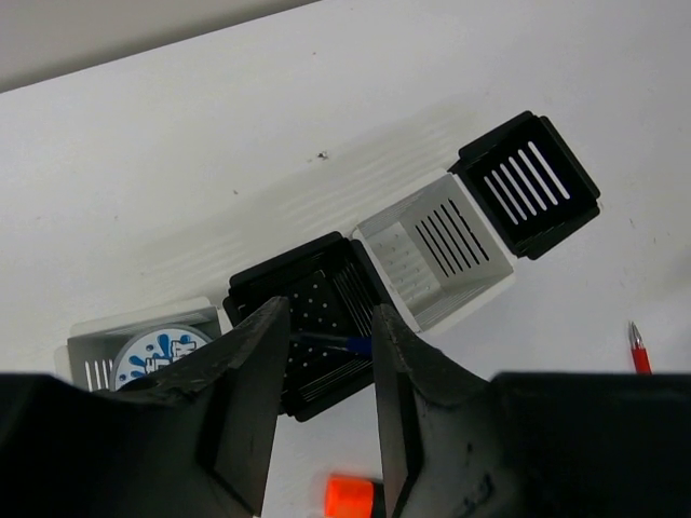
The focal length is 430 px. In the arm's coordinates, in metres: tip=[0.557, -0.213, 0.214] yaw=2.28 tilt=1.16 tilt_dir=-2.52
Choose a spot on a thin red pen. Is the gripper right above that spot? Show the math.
Thin red pen: at (639, 353)
Spot straight below the gripper: (290, 347)
Error right in the image ≈ 0.317 m
Error up in the image ≈ 0.001 m
Image right, in the arm's axes = (cos(yaw), sin(yaw)) = (cos(2.28), sin(2.28)) = (-0.651, 0.759)
Image up, in the arm's axes = (-sin(yaw), cos(yaw)) = (-0.759, -0.651)
Move = error right * image right + error up * image up = 0.317 * (-0.651, 0.759) + 0.001 * (-0.759, -0.651) = (-0.207, 0.240) m
New position = tip + move = (0.557, -0.213) + (-0.207, 0.240) = (0.350, 0.027) m
Length of the move = sqrt((-0.207)^2 + 0.240^2) = 0.317 m
Lined up (within 0.02 m)? 0.317 >= 0.02, so no
